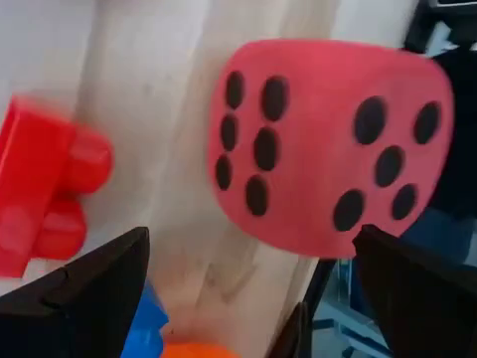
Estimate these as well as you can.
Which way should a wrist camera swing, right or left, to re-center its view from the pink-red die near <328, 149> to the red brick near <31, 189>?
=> left
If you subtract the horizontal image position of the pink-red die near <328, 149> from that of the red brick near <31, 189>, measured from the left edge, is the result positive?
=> no
